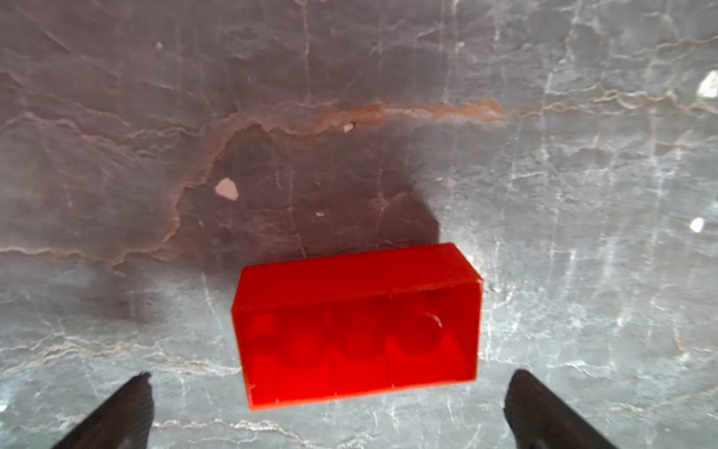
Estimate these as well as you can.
Work out how far pixel (134, 43) is from the camera's viewpoint. (in cm)
=> 8.1
Tell me: pixel (551, 199) or pixel (73, 15), which is nearer the camera?
=> pixel (73, 15)
Is pixel (459, 278) more than 20 cm from where the picture was taken? Write 1 for yes and 0 for no.
=> 0
How far is pixel (152, 288) from where the picture was taken? (in cm)
=> 10.9
Can you tell how far pixel (75, 342) is from the camera? (in cm)
=> 11.2
Compute the depth of pixel (94, 205) in camera coordinates. (in cm)
=> 9.6
Judging from the image, how far is pixel (152, 288) from pixel (94, 205)? (in cm)
=> 2.9
